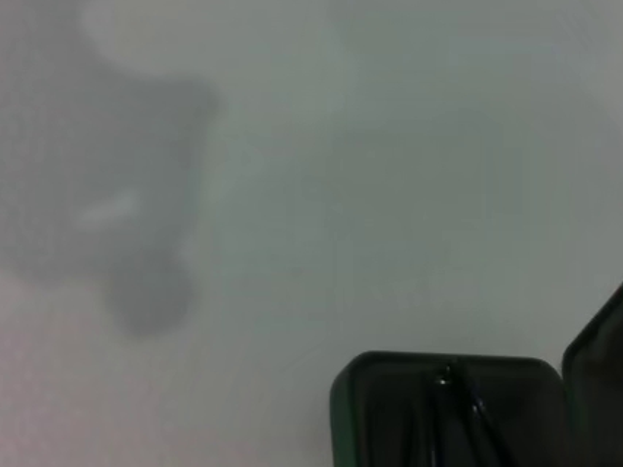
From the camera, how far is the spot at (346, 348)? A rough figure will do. Close to 10 in.
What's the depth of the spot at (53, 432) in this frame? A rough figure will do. That's 10 in.
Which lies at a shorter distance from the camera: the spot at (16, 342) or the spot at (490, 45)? Pretty sure it's the spot at (16, 342).
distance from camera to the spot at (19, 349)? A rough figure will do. It's about 10 in away.
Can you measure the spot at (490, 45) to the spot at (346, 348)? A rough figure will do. Just about 5 in.
